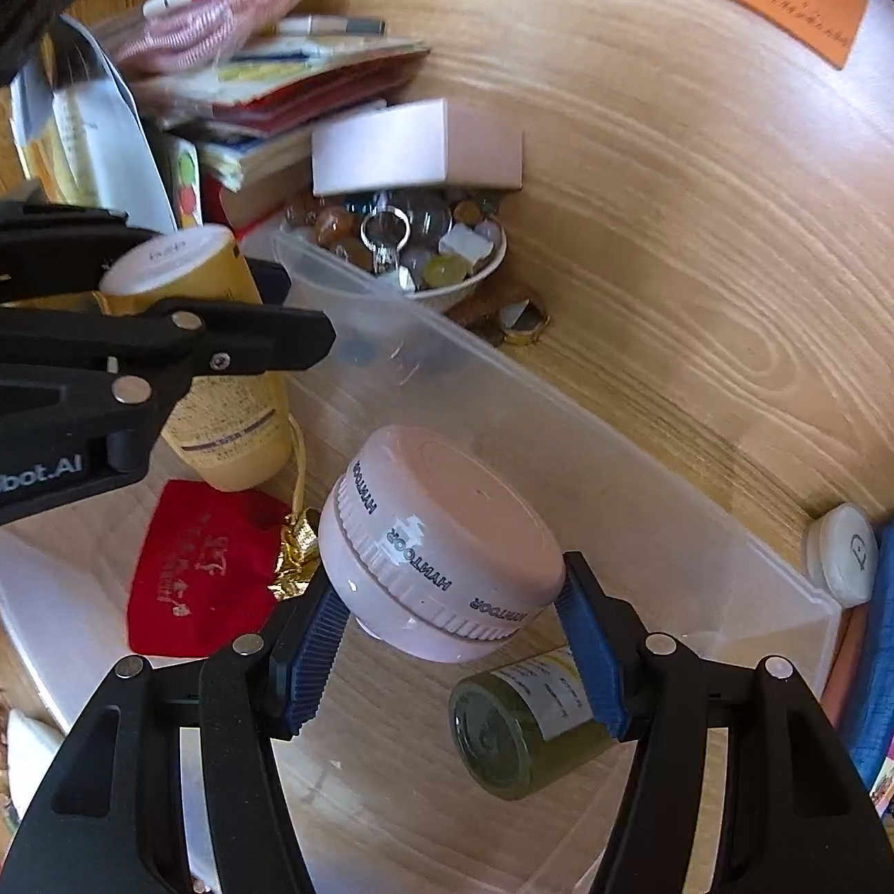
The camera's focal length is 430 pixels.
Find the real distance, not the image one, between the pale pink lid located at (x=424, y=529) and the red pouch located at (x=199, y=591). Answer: They're about 0.096 m apart.
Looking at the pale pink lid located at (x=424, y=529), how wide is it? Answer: 0.052 m wide.
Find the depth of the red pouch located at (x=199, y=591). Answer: 0.121 m or so.
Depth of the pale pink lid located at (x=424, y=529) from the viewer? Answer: It's about 0.079 m away.
